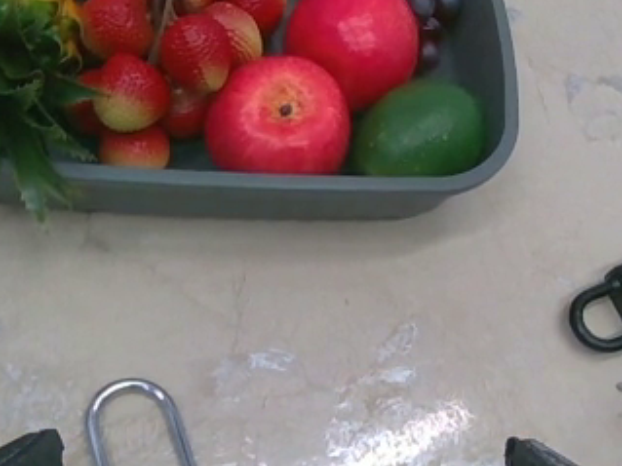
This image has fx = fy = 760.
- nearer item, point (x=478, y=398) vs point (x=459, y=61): Point (x=478, y=398).
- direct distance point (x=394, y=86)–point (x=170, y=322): 18.5 cm.
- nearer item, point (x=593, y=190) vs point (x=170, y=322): Point (x=170, y=322).
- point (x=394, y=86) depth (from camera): 44.8 cm.
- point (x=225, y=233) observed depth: 43.9 cm.
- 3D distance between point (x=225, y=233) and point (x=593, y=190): 24.8 cm.
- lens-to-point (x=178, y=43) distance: 38.9 cm.
